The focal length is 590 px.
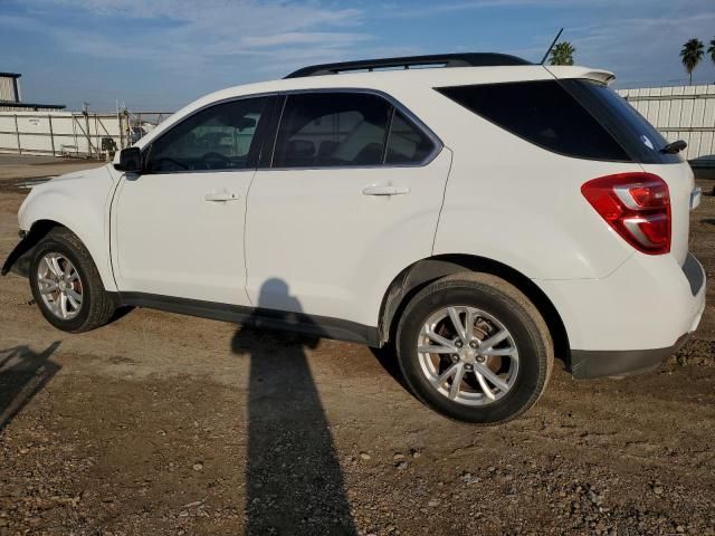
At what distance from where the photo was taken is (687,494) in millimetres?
2652

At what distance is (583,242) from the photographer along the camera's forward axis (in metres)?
2.81

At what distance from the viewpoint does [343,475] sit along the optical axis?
2857 mm

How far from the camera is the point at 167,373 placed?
13.3 ft

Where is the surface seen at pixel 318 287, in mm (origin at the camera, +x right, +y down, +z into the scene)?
(-235, 119, 3578)

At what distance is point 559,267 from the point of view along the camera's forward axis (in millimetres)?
2869

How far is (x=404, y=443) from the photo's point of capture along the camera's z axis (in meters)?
3.13

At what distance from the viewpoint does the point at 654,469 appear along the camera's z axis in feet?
9.37

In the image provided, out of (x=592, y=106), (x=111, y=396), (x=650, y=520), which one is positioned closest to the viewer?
(x=650, y=520)

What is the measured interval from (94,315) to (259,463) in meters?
2.38

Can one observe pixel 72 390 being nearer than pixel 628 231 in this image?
No

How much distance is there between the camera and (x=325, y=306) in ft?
11.8

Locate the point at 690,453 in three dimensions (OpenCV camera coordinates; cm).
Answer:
(169, 94, 298)

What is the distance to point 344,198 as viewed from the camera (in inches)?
133

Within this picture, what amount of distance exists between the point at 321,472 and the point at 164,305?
2.02 metres

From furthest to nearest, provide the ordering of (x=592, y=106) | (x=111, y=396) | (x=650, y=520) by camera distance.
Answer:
(x=111, y=396)
(x=592, y=106)
(x=650, y=520)

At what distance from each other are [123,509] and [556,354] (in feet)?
7.76

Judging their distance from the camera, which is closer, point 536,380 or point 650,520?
point 650,520

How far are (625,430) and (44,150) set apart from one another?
35.7 meters

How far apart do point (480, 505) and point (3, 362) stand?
348 cm

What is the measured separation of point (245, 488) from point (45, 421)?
4.63ft

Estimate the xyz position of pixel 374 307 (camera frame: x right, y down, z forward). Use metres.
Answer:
(0.10, 0.23, 3.43)

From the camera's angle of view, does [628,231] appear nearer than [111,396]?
Yes
